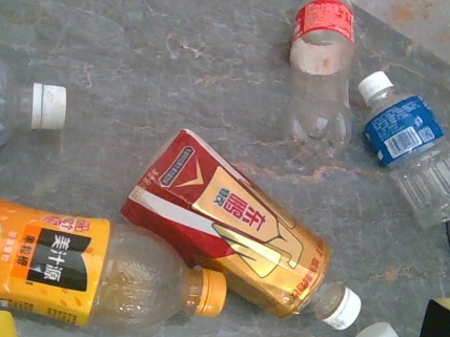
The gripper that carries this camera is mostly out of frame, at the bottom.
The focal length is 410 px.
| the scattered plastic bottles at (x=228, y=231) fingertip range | 16.8 cm. |
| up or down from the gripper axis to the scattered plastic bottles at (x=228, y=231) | Down. |
